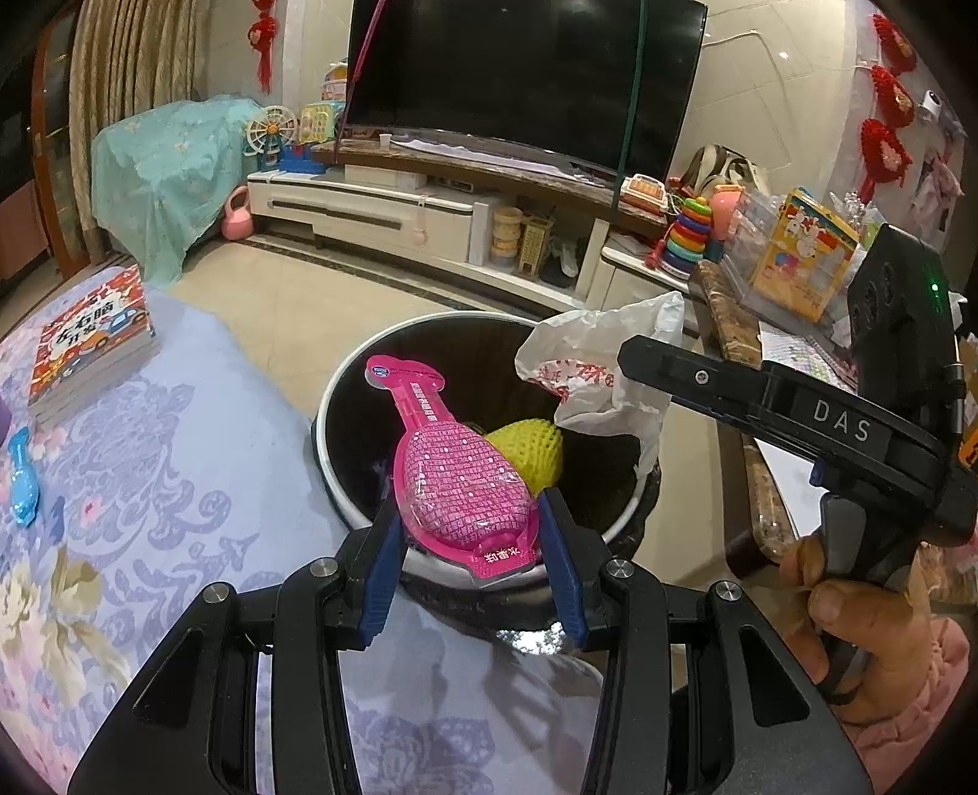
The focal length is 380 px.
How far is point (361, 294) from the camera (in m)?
1.21
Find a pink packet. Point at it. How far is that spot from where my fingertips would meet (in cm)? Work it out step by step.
Where the fingertips would meet: pixel (469, 501), depth ≈ 13.1 cm
Pink packet: pixel (466, 506), depth ≈ 10.7 cm
Ahead = object depth − fingertip depth = 10.7 − 13.1 = -2.4 cm
Right of the fingertips ≈ -0.1 cm
Down from the fingertips ≈ -0.5 cm
Total distance = √(ahead² + right² + down²) = √((-2.4)² + (-0.1)² + (-0.5)²) = 2.5 cm
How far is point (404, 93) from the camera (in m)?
0.98
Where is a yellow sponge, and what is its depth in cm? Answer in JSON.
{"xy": [531, 445], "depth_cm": 25.9}
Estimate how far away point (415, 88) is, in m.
0.96
